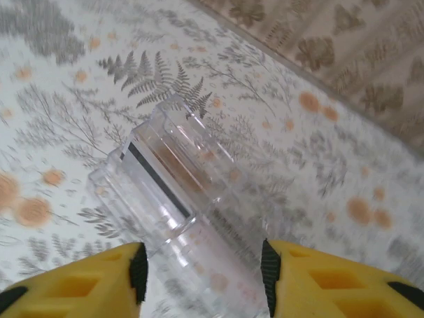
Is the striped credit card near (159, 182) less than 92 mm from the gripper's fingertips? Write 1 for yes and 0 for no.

0

